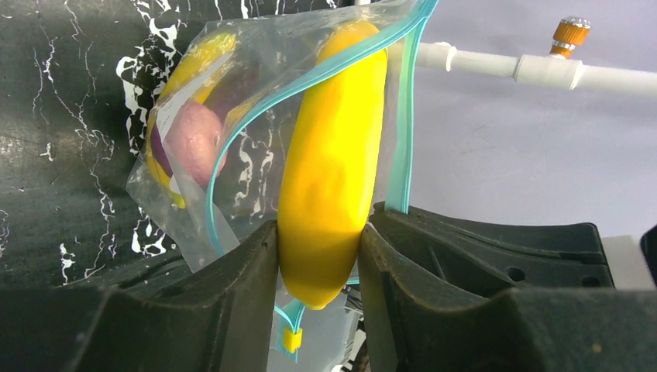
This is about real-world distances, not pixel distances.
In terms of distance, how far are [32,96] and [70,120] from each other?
3.0 cm

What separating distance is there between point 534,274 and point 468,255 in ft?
0.11

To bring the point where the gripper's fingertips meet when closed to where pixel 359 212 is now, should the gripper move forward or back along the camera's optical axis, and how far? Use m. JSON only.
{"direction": "back", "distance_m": 0.020}

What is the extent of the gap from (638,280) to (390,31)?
0.18 meters

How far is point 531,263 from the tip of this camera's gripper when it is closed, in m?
0.12

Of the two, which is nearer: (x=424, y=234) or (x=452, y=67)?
(x=424, y=234)

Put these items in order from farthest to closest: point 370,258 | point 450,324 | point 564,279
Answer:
point 564,279 > point 370,258 > point 450,324

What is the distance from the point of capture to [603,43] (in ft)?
1.74

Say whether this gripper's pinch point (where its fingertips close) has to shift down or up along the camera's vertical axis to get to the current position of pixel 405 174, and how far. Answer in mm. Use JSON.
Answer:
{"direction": "up", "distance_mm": 25}

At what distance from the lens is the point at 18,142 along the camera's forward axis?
25.9 centimetres

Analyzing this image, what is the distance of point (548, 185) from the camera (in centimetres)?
61.3

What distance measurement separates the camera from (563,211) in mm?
607

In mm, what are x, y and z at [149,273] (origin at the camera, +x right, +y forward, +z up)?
(-204, 391, -98)

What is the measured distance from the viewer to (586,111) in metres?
0.56

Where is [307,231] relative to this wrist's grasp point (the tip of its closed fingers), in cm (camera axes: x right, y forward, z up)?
(-0.3, -2.2, 0.2)

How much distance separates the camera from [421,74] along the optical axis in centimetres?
71.9

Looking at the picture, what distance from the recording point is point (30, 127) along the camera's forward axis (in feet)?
0.86

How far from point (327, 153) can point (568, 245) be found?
0.15 metres

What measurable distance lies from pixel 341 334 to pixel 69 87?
0.88m

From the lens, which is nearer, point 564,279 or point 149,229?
point 564,279

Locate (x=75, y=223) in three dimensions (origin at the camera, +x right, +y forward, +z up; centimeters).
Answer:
(-23.1, 30.9, -3.2)

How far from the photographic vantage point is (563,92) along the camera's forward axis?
1.873 ft

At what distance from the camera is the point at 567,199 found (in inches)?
23.59

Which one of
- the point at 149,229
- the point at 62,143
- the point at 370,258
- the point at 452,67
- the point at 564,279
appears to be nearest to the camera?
the point at 370,258

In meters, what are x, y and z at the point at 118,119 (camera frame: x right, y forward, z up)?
(-0.191, 0.311, 0.065)

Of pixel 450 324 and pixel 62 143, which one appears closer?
pixel 450 324

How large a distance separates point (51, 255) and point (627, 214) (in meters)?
0.80
